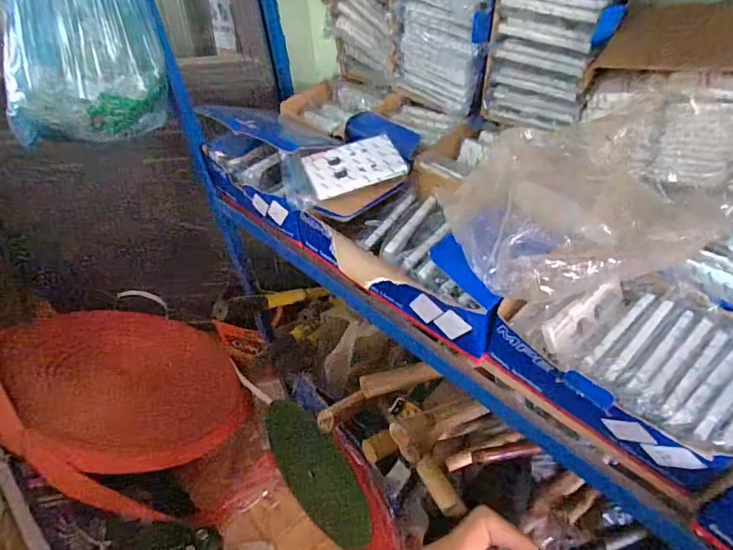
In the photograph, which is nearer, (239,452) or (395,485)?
(395,485)

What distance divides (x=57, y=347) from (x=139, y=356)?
0.620 feet

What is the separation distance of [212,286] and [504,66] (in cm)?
100.0

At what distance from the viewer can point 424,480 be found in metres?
0.800

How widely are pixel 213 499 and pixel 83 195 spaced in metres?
0.857

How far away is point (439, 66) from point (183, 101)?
0.379 metres

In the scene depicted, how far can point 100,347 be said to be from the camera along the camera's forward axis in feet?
3.932

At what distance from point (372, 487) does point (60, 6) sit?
80.9cm

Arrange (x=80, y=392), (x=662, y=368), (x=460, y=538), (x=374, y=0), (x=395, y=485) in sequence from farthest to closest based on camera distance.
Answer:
(x=80, y=392)
(x=395, y=485)
(x=374, y=0)
(x=662, y=368)
(x=460, y=538)

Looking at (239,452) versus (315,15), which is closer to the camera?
(315,15)

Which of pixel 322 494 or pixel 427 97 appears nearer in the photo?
pixel 427 97

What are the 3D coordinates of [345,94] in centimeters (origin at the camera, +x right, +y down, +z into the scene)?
(-3.8, -32.2, 82.9)

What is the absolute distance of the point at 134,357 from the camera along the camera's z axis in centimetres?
122.0

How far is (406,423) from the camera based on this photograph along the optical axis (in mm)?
739

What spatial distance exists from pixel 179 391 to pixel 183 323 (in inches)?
9.58

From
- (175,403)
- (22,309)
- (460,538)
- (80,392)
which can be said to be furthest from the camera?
(22,309)

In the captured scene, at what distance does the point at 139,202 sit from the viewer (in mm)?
1269

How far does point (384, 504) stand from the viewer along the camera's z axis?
0.812m

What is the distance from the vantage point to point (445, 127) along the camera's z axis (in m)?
0.695

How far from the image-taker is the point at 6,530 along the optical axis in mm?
772

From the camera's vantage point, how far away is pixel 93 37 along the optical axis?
491 mm

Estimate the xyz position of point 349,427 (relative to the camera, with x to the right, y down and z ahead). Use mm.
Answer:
(-32, 286, 855)

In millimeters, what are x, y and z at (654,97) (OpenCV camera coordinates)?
(309, -190, 498)
